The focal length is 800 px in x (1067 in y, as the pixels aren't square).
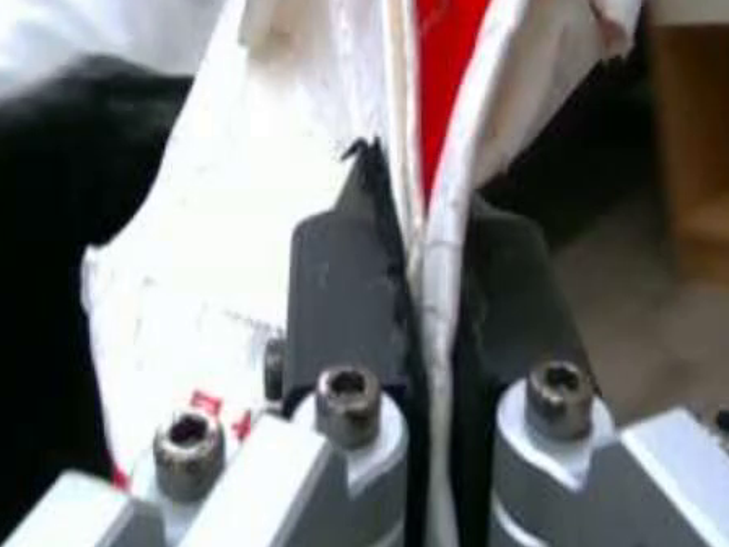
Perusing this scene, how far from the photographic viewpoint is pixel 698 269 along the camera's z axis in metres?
1.090

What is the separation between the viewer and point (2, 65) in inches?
25.14

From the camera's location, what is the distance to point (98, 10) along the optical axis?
686 mm

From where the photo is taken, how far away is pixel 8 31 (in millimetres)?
646

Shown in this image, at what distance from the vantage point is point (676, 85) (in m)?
1.028

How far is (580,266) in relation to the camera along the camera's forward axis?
122.4 centimetres

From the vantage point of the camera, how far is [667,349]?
0.996 meters

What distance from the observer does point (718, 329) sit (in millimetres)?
994
